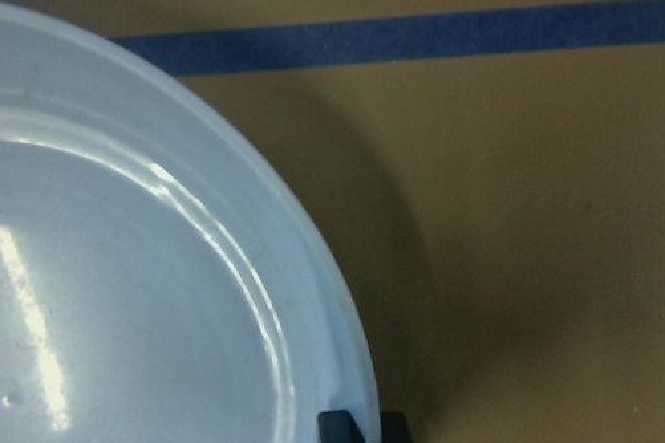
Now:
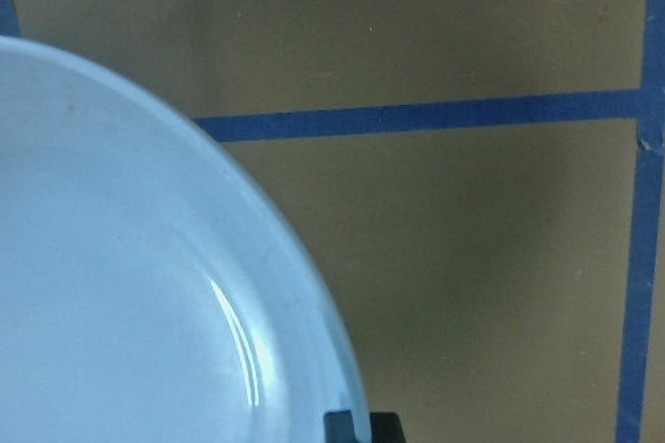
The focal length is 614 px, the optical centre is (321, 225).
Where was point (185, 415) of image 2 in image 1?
out of view
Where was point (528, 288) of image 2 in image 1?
[557, 312]
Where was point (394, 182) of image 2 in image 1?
[350, 145]
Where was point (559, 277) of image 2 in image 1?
[603, 294]
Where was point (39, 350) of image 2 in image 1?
out of view
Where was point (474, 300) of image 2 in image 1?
[474, 332]
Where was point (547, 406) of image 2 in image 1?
out of view
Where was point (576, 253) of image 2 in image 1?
[630, 257]
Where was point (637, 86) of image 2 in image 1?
out of view
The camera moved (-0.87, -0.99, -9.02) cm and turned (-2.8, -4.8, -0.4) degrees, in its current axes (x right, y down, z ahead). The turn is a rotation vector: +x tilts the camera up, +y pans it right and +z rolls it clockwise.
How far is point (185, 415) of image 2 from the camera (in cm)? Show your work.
Match in image 1: out of view, so can't triangulate
Depth by eye ~ 19.9 cm
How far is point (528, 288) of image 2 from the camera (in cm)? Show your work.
Match in image 1: (557, 312)
Lens distortion: small
Without the rotation = (557, 312) rotated by (2.8, 4.8, 0.4) degrees = (616, 286)
Parallax in x = 616 - 528 = 88 px
Pixels from centre = 616 - 321 = 295 px
Depth = (focal length * move right - pixels from centre * move ahead) / parallax = (614 * (-0.87) - 295 * (-9.02)) / 88 = (-534.18 - (-2660.9)) / 88 = 2126.72 / 88 = 24.2 cm
